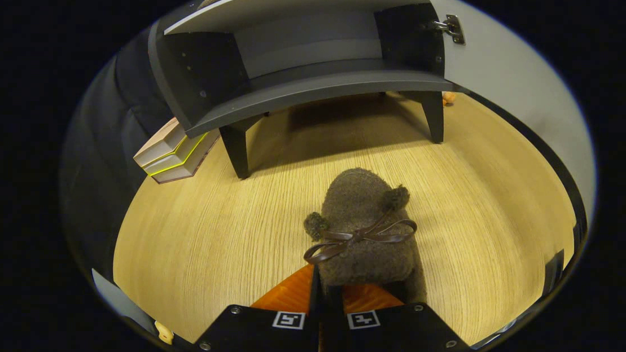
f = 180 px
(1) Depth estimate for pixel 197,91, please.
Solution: about 18.1 centimetres
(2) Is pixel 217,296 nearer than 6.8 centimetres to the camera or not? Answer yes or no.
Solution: no
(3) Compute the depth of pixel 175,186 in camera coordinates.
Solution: about 31.9 centimetres
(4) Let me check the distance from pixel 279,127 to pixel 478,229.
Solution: about 38.6 centimetres
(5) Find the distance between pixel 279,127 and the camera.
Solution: about 37.2 centimetres
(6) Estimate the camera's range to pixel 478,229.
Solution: about 12.1 centimetres
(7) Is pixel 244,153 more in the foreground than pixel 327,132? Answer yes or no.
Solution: yes
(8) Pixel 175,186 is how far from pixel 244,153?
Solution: about 21.8 centimetres
